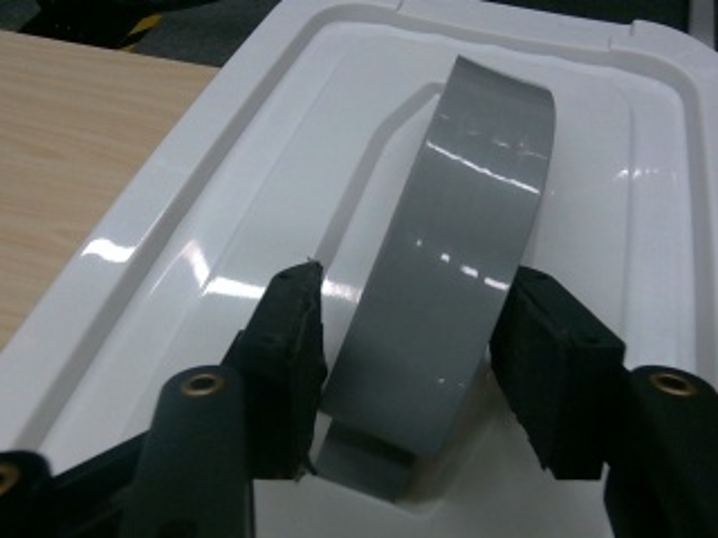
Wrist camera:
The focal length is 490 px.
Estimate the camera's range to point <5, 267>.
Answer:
285mm.
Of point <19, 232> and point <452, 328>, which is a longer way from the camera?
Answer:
Point <19, 232>.
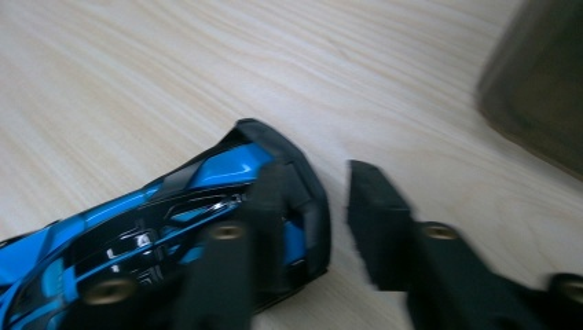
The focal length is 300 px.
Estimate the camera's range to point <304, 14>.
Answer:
200mm.
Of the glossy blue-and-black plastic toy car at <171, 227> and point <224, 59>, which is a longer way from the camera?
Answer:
Point <224, 59>.
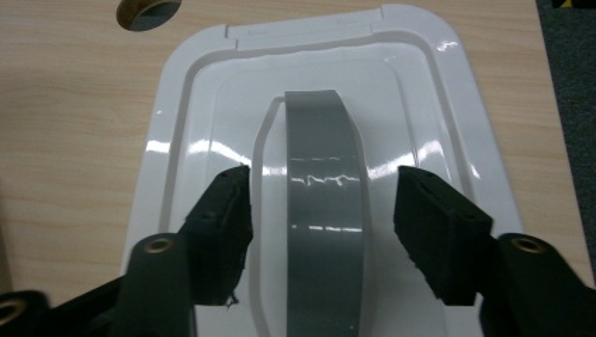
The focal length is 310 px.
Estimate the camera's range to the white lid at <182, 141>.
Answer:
162mm.
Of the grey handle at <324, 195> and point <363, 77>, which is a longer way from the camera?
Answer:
Point <363, 77>.
